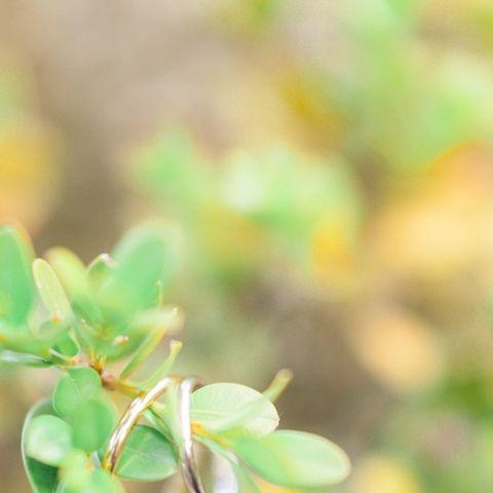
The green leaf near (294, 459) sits 19 centimeters from the camera.
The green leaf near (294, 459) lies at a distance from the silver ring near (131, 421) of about 2 centimeters.
